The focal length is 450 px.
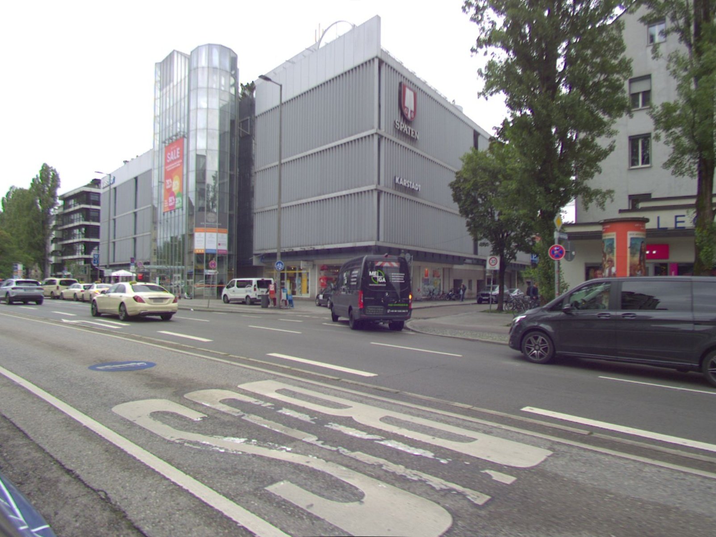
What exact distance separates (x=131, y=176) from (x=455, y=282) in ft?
179

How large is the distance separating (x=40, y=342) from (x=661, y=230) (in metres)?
24.2

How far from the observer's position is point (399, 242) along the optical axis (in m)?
34.6

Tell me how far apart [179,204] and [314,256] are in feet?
51.7

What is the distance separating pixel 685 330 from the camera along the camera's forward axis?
7.73 metres

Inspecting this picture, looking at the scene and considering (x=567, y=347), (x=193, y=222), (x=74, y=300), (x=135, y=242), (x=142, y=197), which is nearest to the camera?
(x=567, y=347)

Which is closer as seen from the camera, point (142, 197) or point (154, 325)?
point (154, 325)

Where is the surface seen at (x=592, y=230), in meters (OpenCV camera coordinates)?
(12.28, -1.96, 23.44)

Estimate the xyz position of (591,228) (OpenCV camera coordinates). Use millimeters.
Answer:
(12278, -2038, 23463)

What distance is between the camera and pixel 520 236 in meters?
29.2

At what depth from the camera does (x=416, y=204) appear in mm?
36878

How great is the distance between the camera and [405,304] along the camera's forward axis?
49.3ft

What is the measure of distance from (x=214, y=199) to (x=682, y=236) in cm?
3544

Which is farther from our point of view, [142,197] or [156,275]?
[142,197]

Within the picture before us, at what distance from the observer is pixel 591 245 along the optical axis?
23.5m

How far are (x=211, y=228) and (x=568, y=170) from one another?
32486 mm

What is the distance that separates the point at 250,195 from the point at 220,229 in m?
6.10

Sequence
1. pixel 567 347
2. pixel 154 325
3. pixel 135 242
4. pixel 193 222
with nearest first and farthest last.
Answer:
pixel 567 347, pixel 154 325, pixel 193 222, pixel 135 242

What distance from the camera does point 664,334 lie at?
7.98 metres

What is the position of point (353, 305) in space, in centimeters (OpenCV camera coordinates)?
(-17, 129, 1592)

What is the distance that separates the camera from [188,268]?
137 ft

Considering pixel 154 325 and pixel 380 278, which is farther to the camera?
pixel 154 325

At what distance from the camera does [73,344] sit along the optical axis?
10.5m
